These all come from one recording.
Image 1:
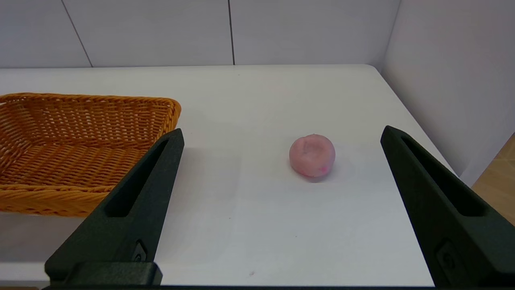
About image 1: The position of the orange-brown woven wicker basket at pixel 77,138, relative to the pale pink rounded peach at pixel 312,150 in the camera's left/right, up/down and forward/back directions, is 354 millimeters to the left, 18 millimeters up and 68 millimeters forward.
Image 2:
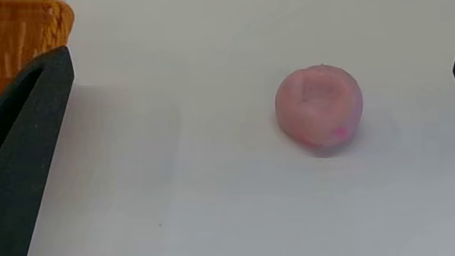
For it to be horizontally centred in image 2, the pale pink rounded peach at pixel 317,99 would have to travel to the left.
